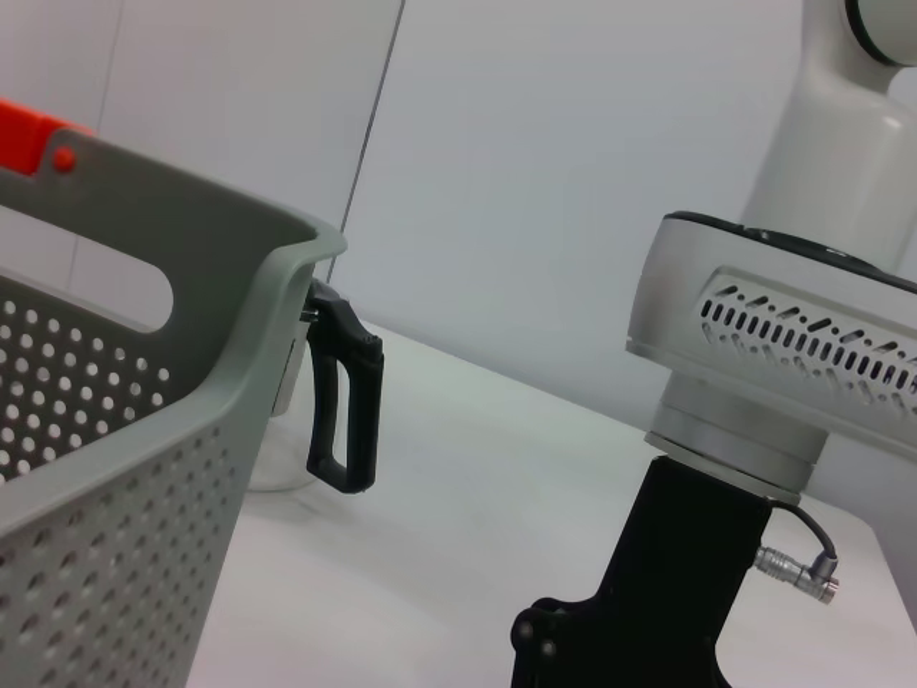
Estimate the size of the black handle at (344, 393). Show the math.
Real size ~ 10.9 cm
Endpoints: (343, 299), (346, 493)
Apparent size = sqrt((346 - 343)**2 + (493 - 299)**2) = 194 px
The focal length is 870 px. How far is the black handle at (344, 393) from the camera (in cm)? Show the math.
Distance from the camera = focal length * real size / apparent size = 870 * 10.9 / 194 = 48.9 cm
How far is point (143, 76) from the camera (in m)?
0.580
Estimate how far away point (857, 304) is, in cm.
27.2
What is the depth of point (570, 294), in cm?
86.4
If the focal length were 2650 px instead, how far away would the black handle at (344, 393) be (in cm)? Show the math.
Distance from the camera = focal length * real size / apparent size = 2650 * 10.9 / 194 = 148.9 cm
